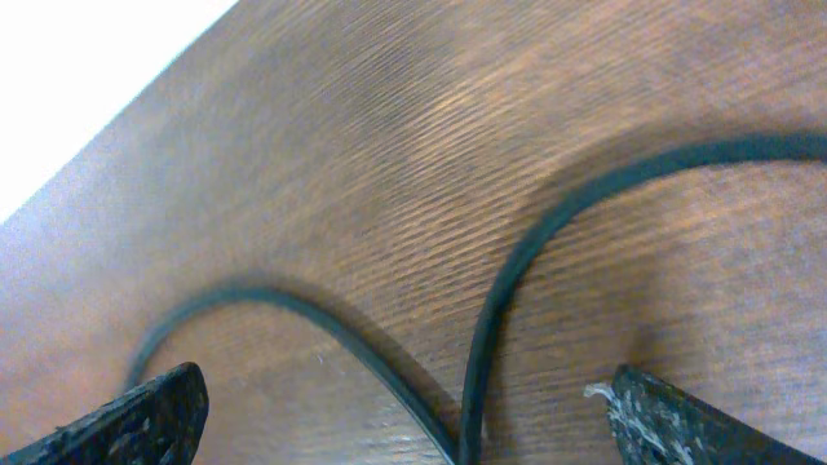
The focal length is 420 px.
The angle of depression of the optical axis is 63 deg.
